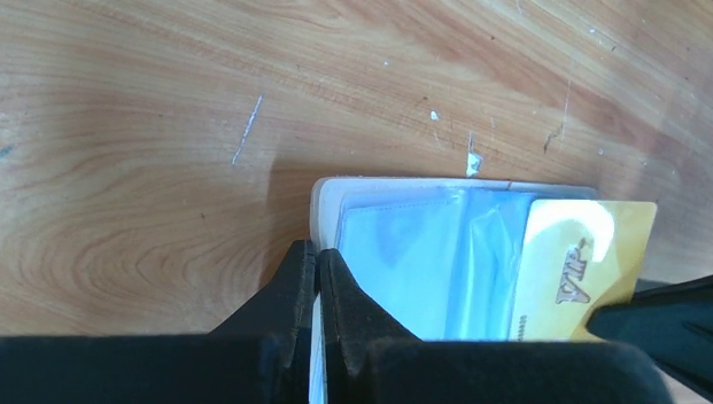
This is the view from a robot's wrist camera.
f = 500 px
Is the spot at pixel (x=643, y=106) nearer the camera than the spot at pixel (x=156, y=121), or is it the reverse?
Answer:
the spot at pixel (x=156, y=121)
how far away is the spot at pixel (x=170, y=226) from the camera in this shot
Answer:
14.1 centimetres
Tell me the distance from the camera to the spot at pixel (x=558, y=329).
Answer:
23.0 centimetres
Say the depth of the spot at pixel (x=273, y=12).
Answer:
14.2 centimetres
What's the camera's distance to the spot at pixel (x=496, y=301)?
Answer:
21.3 centimetres
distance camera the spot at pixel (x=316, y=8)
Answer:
14.8 centimetres
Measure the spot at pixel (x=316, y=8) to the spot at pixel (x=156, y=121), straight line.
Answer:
5.8 centimetres
